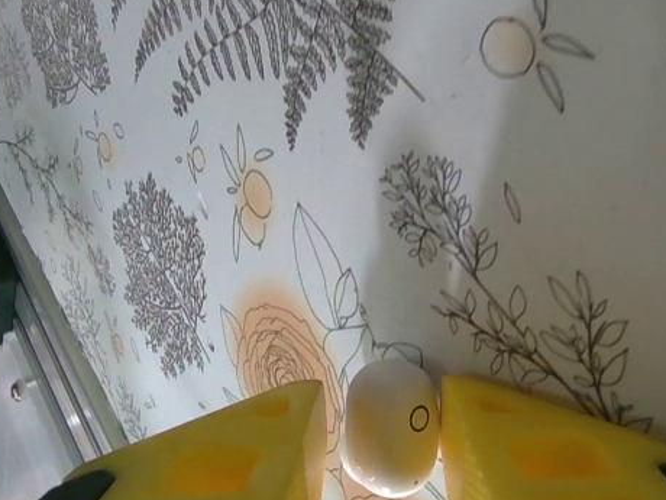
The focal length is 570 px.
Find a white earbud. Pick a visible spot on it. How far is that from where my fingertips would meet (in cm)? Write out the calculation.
Where the fingertips would meet: pixel (383, 405), depth ≈ 9.3 cm
White earbud: pixel (391, 426), depth ≈ 9.0 cm
Ahead = object depth − fingertip depth = 9.0 − 9.3 = -0.3 cm
Right of the fingertips ≈ 0.1 cm
Down from the fingertips ≈ 0.2 cm
Total distance = √(ahead² + right² + down²) = √((-0.3)² + 0.1² + 0.2²) = 0.4 cm
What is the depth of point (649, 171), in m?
0.066
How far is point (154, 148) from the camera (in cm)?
15.3
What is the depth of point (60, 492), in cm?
6.0
